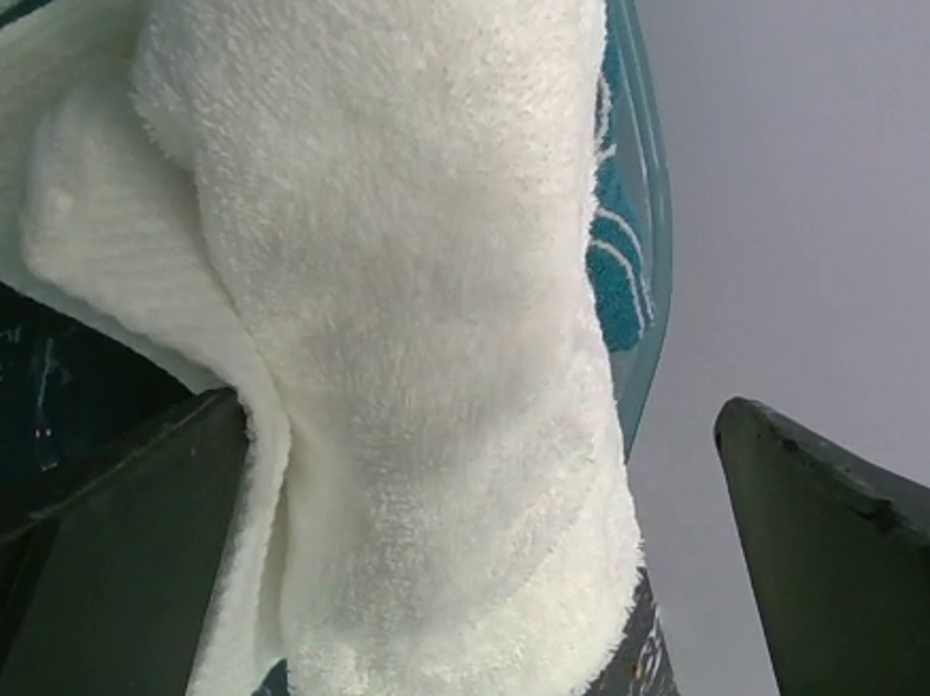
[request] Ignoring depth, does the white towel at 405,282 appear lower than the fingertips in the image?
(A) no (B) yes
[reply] A
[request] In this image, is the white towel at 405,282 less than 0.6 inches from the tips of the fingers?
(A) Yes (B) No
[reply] B
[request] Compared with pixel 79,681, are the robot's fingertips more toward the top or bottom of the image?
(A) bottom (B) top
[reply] B
